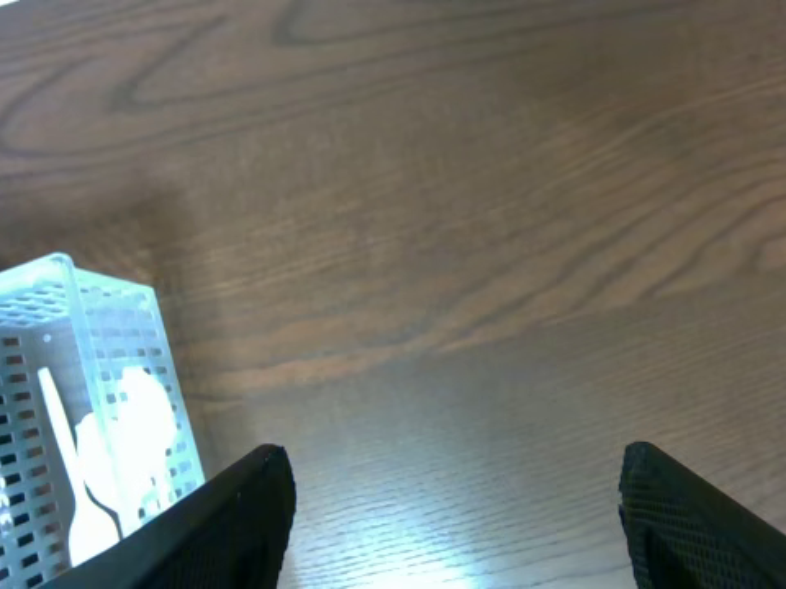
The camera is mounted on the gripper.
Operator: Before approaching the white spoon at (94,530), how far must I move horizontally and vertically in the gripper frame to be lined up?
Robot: 250 mm left, then 236 mm down
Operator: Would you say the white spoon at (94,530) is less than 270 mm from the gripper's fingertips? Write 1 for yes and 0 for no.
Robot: 0
